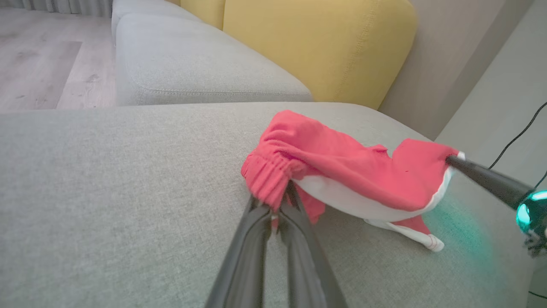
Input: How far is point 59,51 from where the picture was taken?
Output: approximately 1317 mm
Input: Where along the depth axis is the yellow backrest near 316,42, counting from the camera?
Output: approximately 734 mm
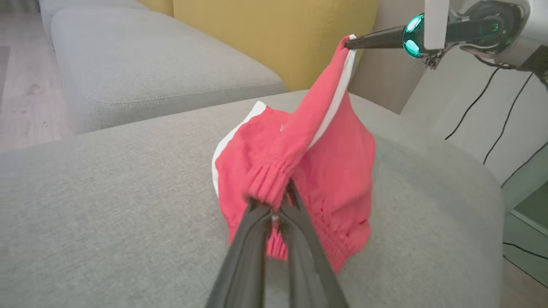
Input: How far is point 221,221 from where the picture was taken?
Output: approximately 190 mm
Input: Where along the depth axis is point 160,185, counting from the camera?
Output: approximately 209 mm
